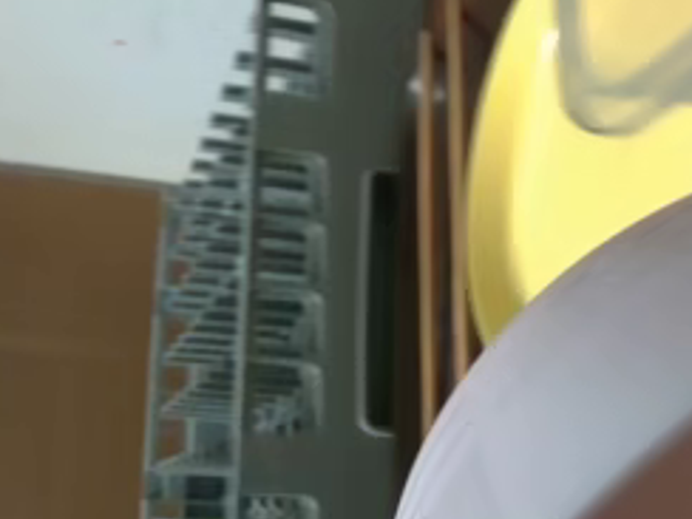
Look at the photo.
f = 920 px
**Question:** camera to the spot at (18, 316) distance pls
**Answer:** Approximately 110.1cm

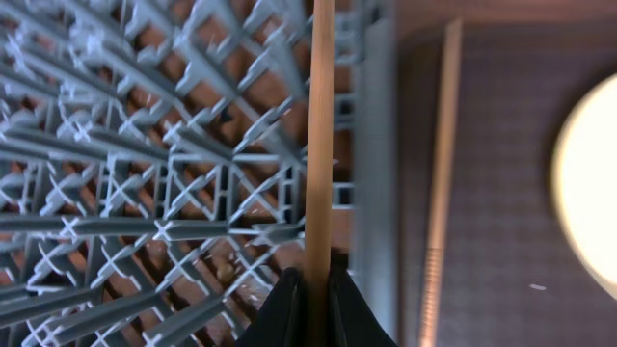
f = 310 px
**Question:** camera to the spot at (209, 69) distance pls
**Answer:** Approximately 20.6cm

